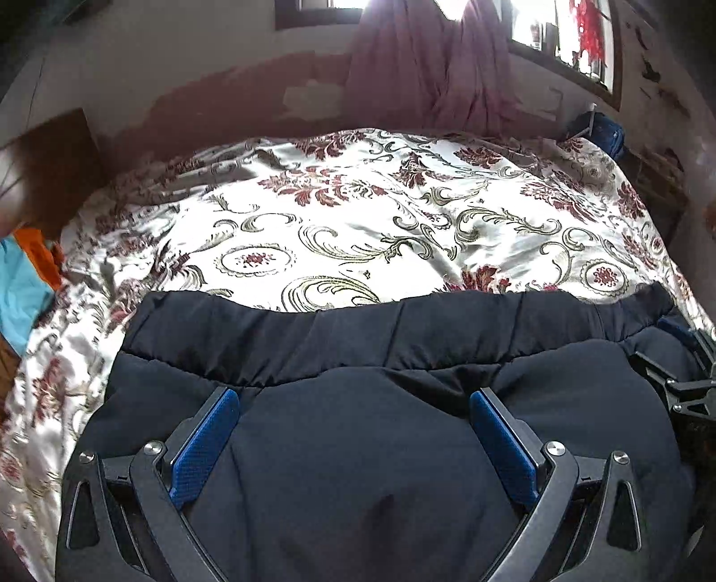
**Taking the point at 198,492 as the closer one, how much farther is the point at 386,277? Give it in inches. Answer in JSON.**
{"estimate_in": 8.6}

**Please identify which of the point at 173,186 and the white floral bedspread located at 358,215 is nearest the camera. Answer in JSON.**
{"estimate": "white floral bedspread located at 358,215"}

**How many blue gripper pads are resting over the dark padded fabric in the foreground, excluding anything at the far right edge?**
Two pads

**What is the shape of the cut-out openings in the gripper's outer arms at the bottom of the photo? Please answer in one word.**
Triangular

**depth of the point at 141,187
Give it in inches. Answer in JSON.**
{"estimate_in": 25.0}

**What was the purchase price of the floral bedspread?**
The photo cannot show this.

